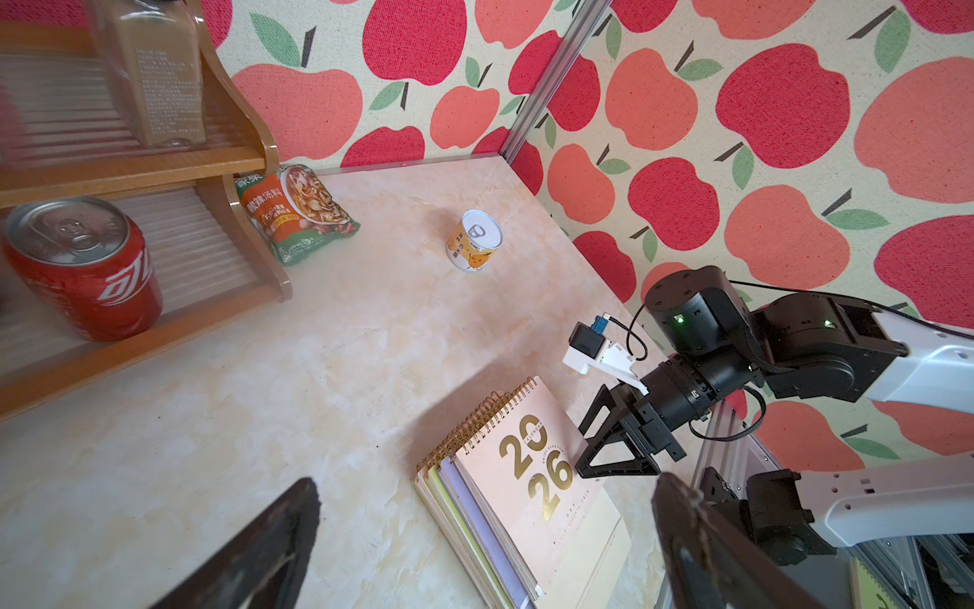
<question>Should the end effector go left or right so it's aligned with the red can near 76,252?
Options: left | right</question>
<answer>left</answer>
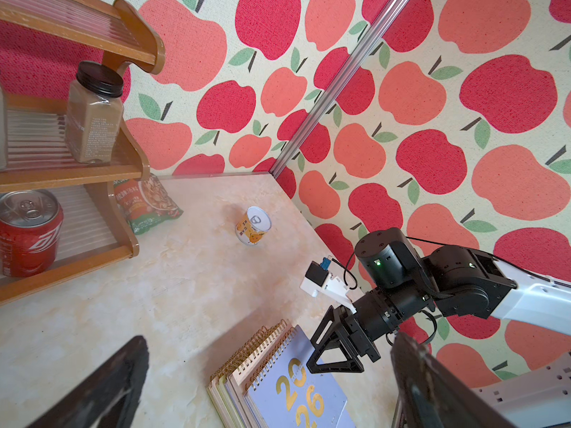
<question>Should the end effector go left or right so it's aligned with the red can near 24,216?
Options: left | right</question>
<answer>left</answer>
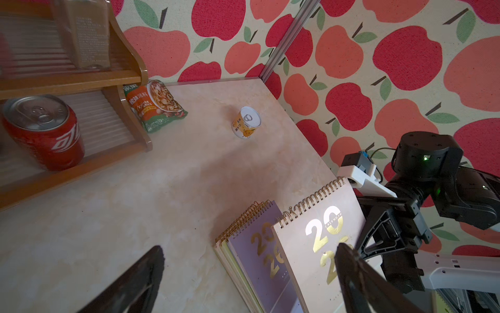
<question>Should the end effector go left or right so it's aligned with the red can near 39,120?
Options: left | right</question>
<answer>left</answer>
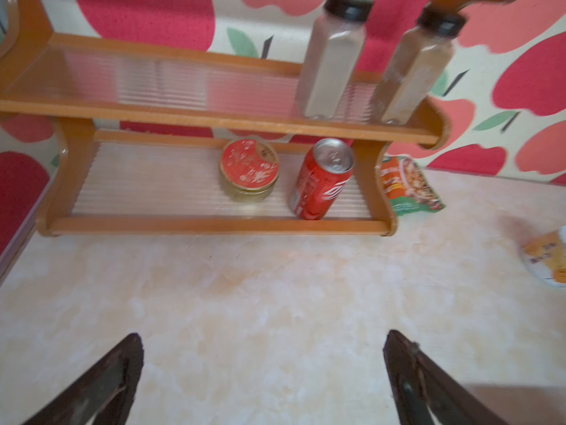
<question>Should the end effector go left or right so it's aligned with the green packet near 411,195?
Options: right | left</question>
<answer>right</answer>
